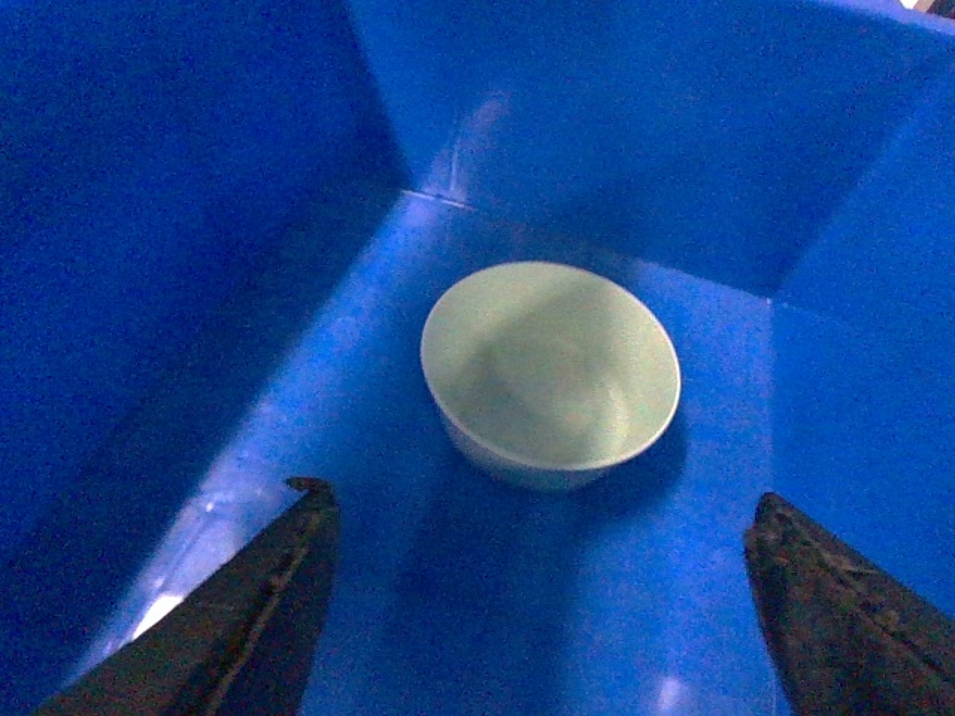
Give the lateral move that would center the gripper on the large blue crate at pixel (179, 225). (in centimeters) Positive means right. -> -15.4
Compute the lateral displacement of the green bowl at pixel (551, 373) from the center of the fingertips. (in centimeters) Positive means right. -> +2.1
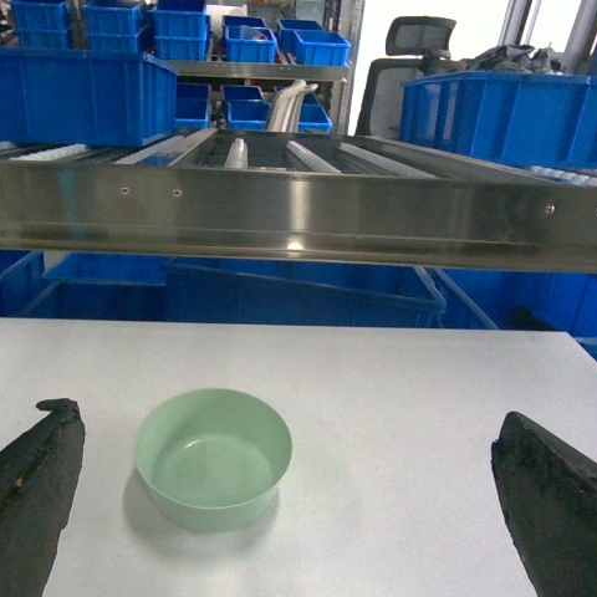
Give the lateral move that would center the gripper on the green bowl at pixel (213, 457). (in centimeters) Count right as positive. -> -4.0
